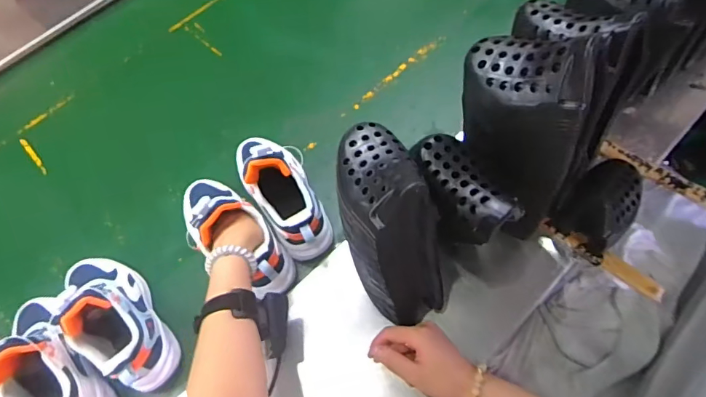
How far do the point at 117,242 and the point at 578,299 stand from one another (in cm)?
88.8

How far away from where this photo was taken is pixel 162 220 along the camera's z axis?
707 mm

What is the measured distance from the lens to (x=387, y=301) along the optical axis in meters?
0.494

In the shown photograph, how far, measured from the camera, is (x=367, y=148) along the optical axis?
43.3cm

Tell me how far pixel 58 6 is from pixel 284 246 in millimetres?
864

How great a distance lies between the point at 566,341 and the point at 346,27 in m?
0.806

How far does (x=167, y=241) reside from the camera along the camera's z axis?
686 millimetres

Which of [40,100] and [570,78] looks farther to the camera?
[40,100]

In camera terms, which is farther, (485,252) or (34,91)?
(34,91)

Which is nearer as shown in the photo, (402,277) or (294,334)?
(402,277)

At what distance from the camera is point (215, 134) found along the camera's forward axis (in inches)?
30.56

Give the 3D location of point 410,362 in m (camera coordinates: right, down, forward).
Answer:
(0.061, 0.175, 0.475)

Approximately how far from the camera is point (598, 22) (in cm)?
40.5

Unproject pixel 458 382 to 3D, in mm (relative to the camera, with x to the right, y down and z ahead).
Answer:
(109, 190, 457)

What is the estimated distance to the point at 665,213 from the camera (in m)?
1.030

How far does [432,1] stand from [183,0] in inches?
21.25

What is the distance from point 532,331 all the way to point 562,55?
29.13 inches

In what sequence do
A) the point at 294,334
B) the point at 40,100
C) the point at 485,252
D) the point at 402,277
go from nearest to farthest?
the point at 402,277, the point at 294,334, the point at 485,252, the point at 40,100

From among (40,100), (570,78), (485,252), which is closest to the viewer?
(570,78)

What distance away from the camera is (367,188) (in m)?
0.414

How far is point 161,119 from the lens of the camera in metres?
0.810

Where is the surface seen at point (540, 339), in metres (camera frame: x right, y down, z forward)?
(0.401, 0.303, 0.950)

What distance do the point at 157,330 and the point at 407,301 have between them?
326 millimetres
